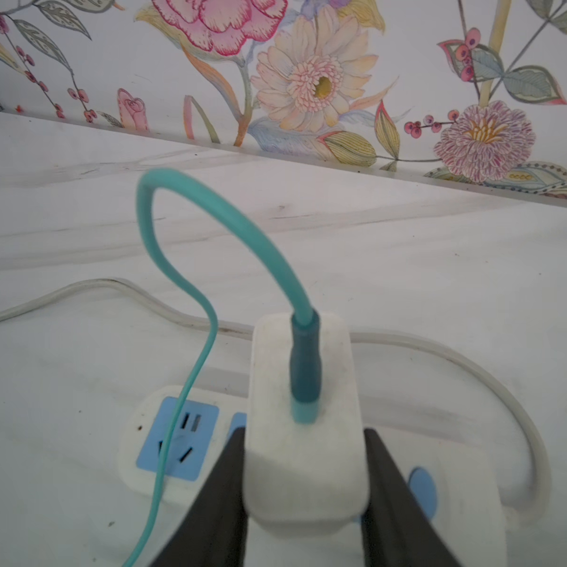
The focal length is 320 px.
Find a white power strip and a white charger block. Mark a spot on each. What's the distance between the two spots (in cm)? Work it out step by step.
White power strip: pixel (468, 518), depth: about 14.3 cm
White charger block: pixel (304, 465), depth: about 7.6 cm
Gap in the image plane: about 9.6 cm
Depth gap = 14.3 - 7.6 = 6.7 cm
Straight-line distance = sqrt(gap in the image plane^2 + depth gap^2) = sqrt(9.6^2 + 6.7^2) = 11.7 cm
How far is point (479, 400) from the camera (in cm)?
20.1
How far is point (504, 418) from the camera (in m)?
0.195
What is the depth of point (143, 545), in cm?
16.1
